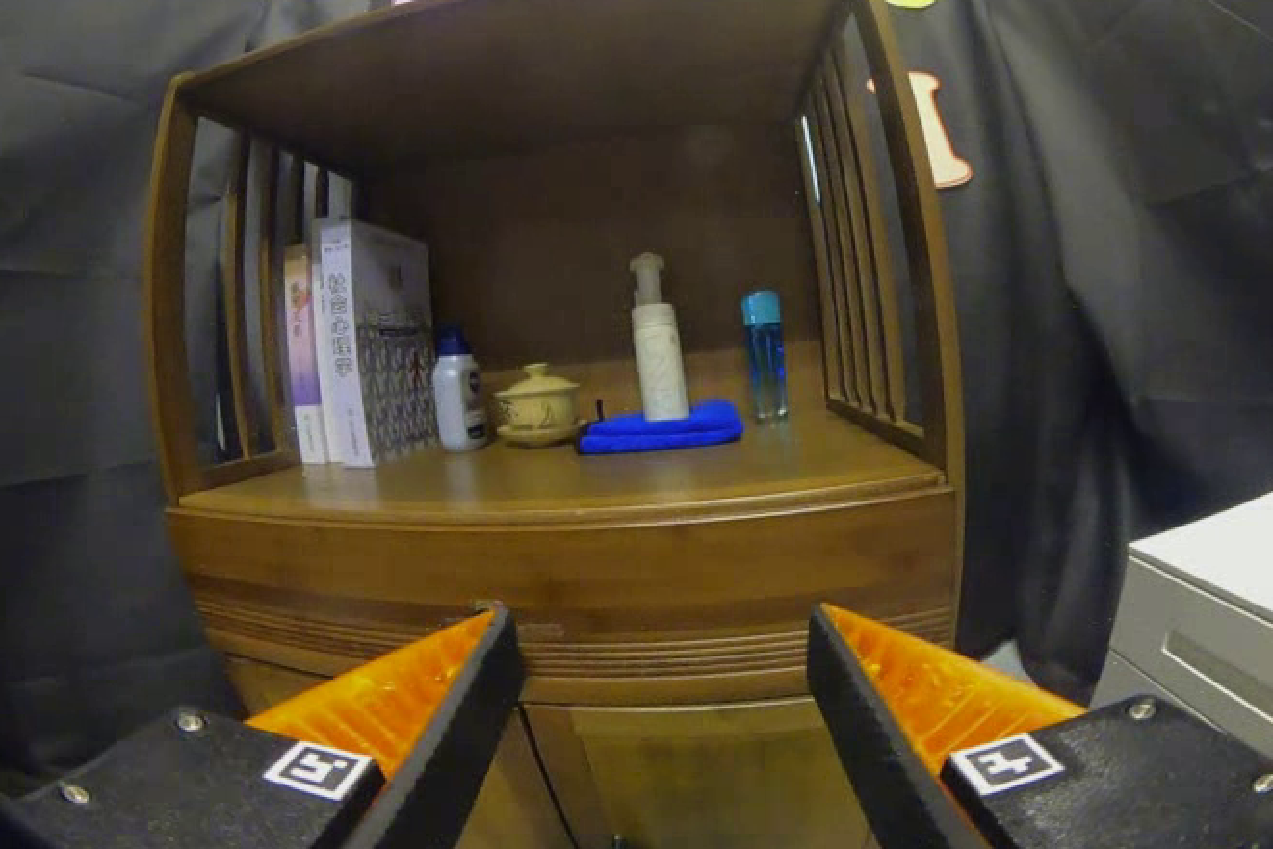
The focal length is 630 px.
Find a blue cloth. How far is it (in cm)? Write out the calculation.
Location: (628, 434)
Endpoints: (581, 438), (739, 418)
Size in the image = √((739 - 581)² + (438 - 418)²) = 159 px
True size ≈ 13.2 cm
Distance = focal length · true size / size in the image = 630 · 13.2 / 159 = 52.3 cm
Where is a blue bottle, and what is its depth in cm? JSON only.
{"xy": [765, 347], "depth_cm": 58.8}
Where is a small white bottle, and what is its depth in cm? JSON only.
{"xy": [653, 318], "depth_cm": 60.7}
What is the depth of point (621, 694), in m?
0.321
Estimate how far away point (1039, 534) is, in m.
1.064
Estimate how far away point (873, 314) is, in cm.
45.6
